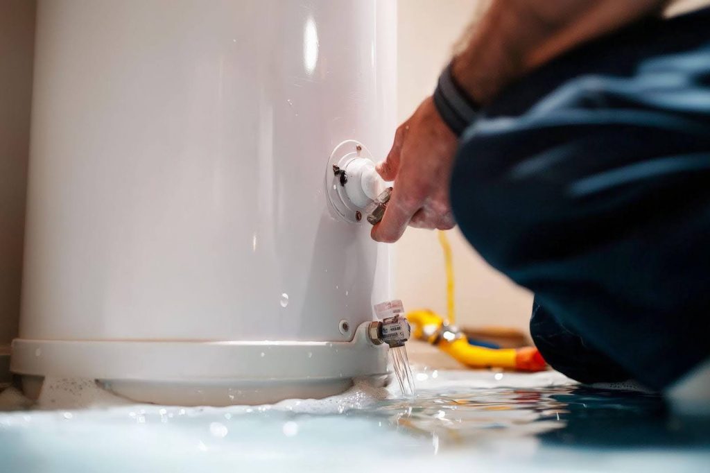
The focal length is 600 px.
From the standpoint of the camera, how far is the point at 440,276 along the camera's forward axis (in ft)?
4.14

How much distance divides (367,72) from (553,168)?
0.35m

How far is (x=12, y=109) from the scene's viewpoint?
71cm

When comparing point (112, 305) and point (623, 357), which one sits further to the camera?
point (112, 305)

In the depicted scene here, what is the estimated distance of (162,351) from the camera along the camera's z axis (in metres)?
0.48

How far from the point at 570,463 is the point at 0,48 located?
29.5 inches

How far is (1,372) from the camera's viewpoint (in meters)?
0.66

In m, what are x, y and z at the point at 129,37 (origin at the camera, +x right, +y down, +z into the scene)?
(-0.20, -0.17, 0.52)

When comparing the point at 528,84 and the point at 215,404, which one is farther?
the point at 215,404

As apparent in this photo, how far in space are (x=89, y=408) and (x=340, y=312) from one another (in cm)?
22

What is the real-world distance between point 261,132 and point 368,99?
14cm

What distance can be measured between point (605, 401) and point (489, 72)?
10.9 inches

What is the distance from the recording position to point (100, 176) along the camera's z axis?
52 centimetres

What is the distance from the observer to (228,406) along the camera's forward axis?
484mm

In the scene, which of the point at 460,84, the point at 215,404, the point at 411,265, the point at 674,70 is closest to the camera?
the point at 674,70

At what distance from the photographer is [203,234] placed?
1.61ft

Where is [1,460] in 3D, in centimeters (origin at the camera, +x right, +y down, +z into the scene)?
(-18, 11, 30)

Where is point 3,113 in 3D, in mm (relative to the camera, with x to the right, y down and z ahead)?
(-414, -145, 703)

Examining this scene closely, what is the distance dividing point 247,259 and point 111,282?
0.38 ft

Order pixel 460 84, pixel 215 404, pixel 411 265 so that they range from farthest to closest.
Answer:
pixel 411 265, pixel 215 404, pixel 460 84

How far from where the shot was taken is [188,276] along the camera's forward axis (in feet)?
1.59

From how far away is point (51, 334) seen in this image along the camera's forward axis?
53 cm

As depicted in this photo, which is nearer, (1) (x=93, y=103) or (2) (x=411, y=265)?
(1) (x=93, y=103)
